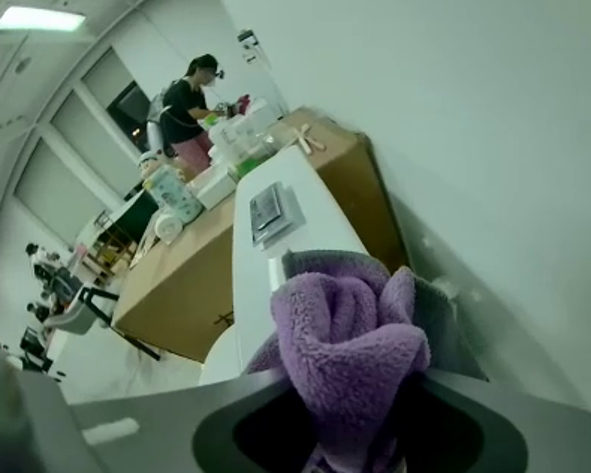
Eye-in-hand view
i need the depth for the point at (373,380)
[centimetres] 6.5 centimetres
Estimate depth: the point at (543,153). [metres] 0.081 metres
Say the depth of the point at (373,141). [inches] 15.7 inches
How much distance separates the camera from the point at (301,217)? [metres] 0.221 metres
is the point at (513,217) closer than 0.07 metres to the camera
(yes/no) no
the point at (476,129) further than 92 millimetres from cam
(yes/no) yes
